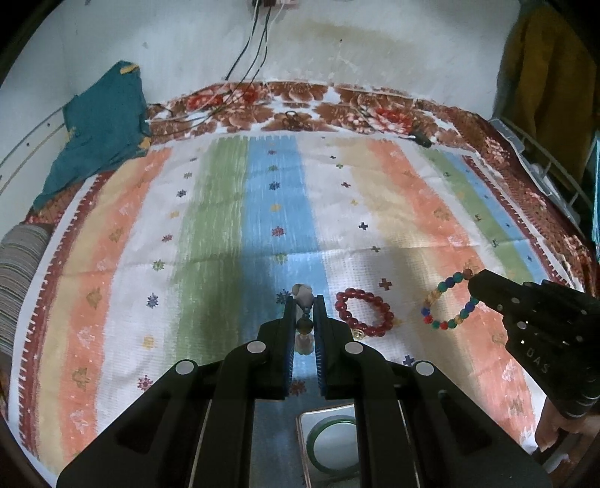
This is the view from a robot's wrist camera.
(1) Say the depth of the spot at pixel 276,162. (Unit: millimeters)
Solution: 478 millimeters
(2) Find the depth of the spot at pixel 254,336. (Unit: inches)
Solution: 10.0 inches
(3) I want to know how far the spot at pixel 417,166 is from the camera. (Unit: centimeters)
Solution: 53.7 centimeters
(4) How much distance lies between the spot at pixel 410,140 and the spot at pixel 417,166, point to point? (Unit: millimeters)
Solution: 169 millimeters
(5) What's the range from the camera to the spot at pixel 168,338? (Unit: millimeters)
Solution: 235 millimeters
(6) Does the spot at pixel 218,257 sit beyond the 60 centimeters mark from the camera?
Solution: no
